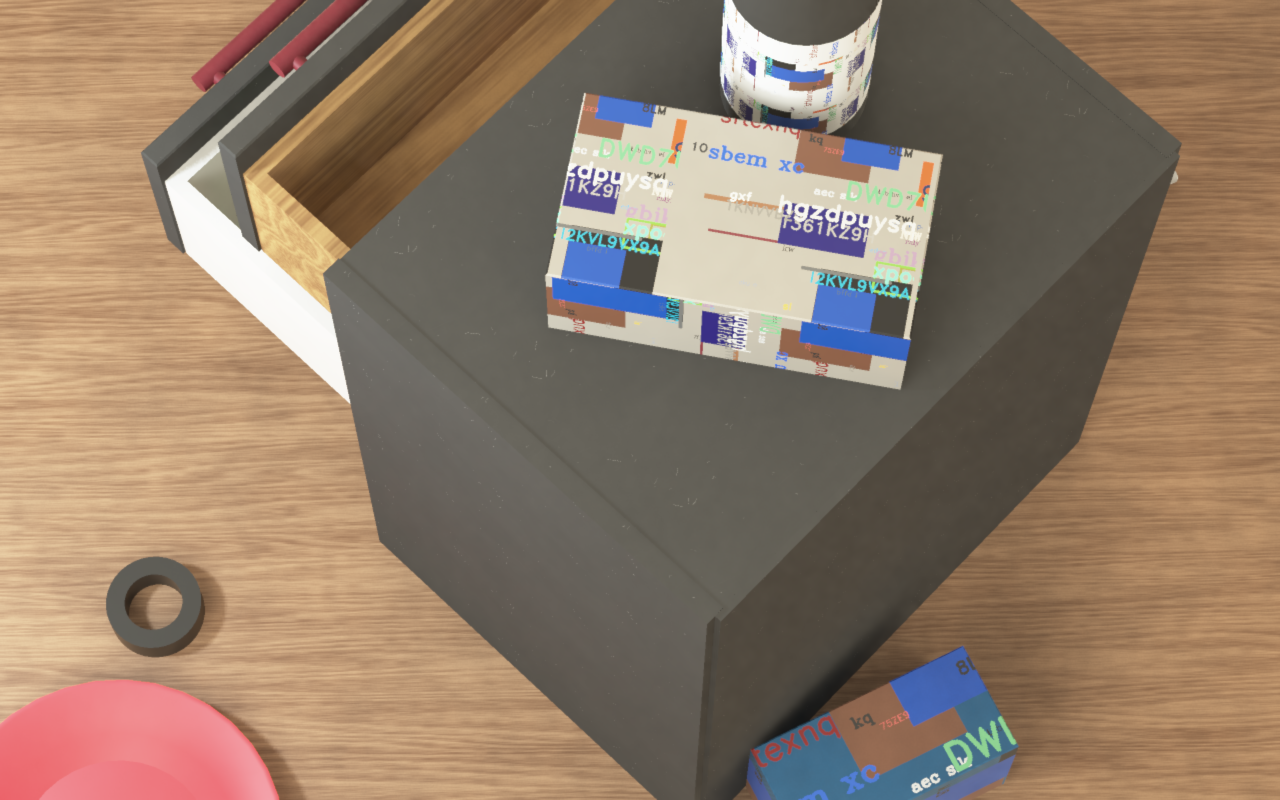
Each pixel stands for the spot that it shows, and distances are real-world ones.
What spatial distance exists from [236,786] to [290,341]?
0.251 meters

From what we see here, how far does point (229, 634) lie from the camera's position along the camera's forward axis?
199.7cm

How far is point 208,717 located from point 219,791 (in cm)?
4.1

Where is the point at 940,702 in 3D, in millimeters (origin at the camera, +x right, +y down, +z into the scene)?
(159, 160, 1900)

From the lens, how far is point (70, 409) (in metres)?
2.043

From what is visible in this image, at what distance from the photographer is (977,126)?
1668 millimetres

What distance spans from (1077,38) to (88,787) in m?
0.723

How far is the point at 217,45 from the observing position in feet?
6.960

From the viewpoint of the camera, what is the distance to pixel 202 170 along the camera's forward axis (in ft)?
6.042

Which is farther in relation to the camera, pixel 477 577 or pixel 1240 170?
pixel 1240 170

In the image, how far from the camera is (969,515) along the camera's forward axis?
6.289 ft

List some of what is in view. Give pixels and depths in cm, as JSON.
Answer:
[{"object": "box", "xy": [741, 240], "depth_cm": 157.8}]

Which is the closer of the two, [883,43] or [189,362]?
[883,43]

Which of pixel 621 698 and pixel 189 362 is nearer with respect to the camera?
pixel 621 698

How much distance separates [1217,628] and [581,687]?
369mm

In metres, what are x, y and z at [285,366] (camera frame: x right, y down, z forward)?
(-0.203, -0.019, 2.052)

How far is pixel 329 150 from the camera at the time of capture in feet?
5.701

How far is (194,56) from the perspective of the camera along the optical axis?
211.9cm
